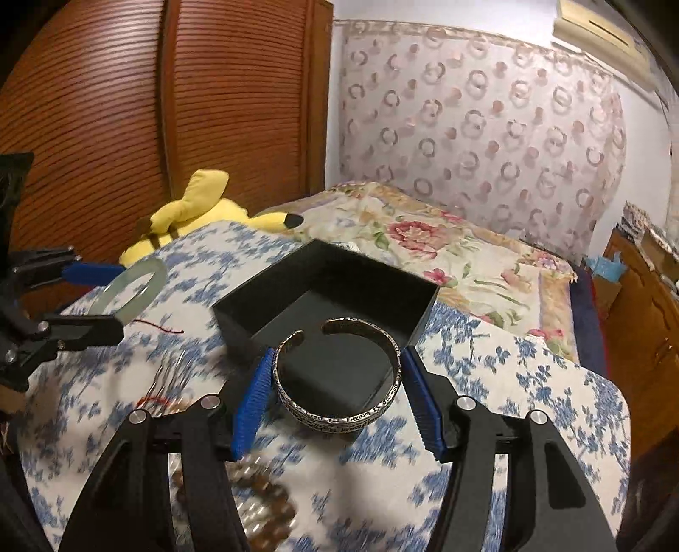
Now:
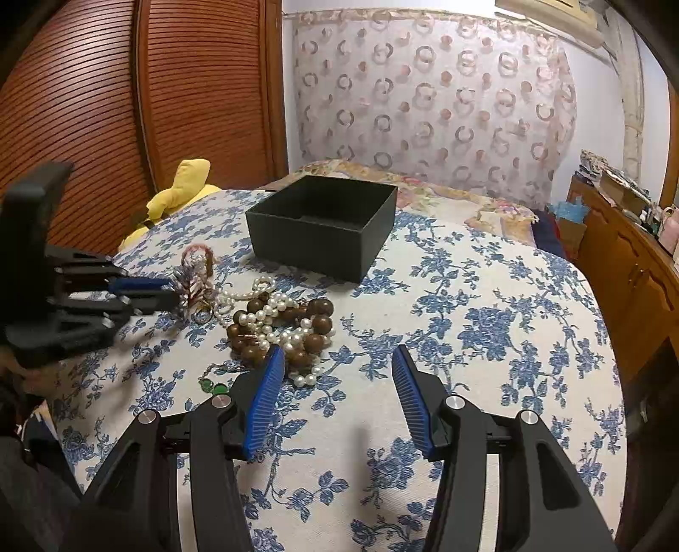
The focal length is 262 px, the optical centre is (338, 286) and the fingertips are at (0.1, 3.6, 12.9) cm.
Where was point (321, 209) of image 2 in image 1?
[337, 284]
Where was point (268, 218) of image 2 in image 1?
[237, 332]
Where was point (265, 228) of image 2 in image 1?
[234, 339]
